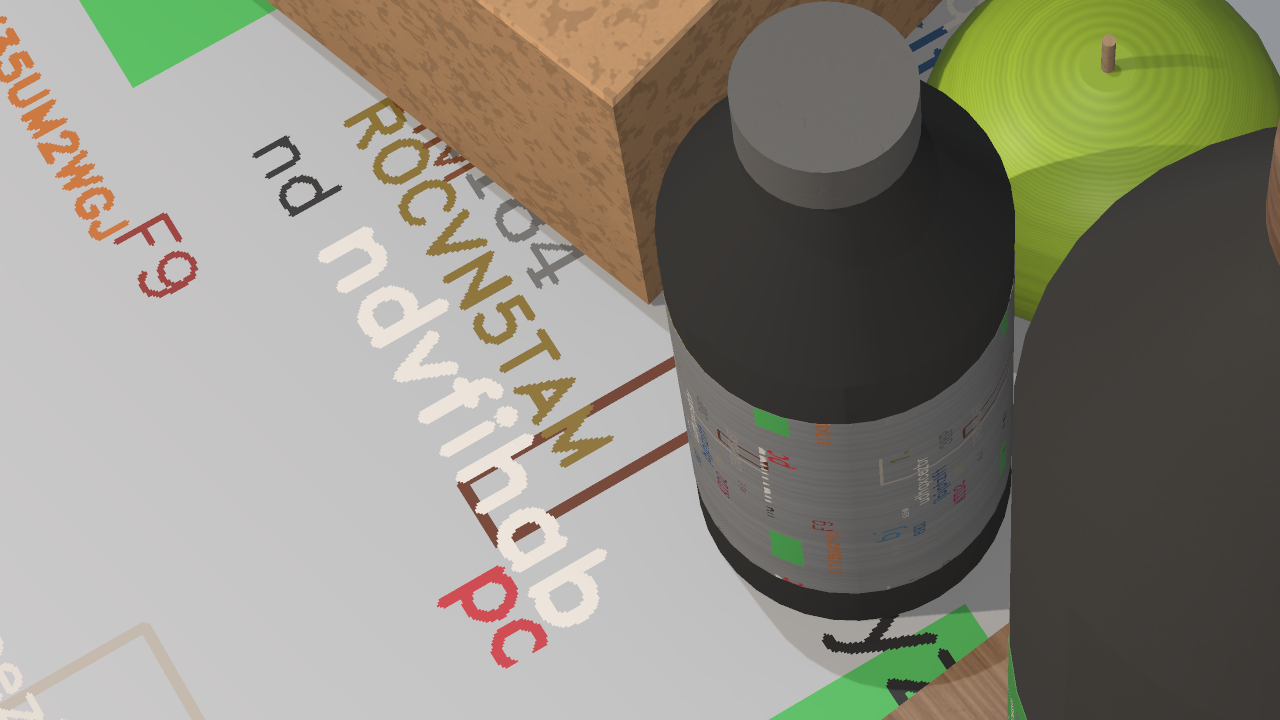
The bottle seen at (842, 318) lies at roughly 26.3 inches from the camera.
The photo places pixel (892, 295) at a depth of 26.3 inches.
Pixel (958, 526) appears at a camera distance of 29.7 inches.
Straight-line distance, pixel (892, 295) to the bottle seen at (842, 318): 0.3 inches.
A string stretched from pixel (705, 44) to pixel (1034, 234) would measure 2.7 inches.
